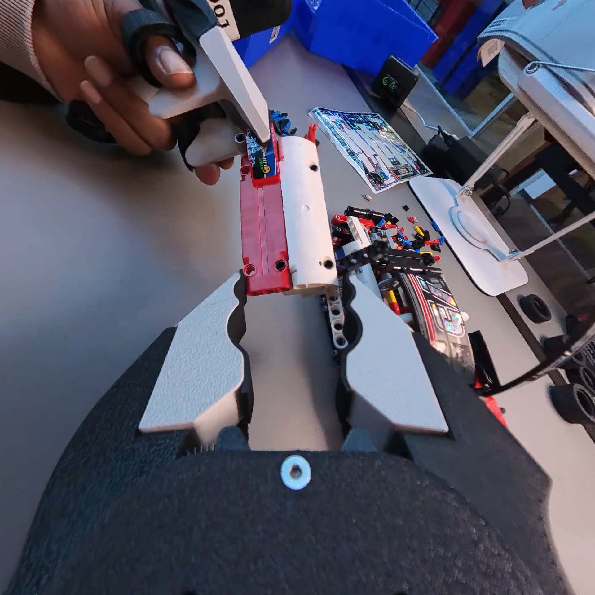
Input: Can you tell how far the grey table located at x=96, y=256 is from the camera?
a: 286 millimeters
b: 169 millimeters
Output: b: 169 millimeters
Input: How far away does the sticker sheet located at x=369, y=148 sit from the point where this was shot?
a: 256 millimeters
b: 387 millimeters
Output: b: 387 millimeters
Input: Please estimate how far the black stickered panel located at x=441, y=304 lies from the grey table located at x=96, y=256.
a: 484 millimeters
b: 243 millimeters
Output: b: 243 millimeters
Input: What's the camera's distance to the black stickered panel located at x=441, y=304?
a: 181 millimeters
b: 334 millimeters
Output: a: 181 millimeters
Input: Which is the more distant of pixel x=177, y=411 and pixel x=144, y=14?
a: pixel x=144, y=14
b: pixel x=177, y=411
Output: a: pixel x=144, y=14
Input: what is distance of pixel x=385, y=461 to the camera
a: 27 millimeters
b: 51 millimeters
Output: b: 51 millimeters
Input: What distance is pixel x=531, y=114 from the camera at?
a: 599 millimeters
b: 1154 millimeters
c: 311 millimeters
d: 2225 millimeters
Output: c: 311 millimeters
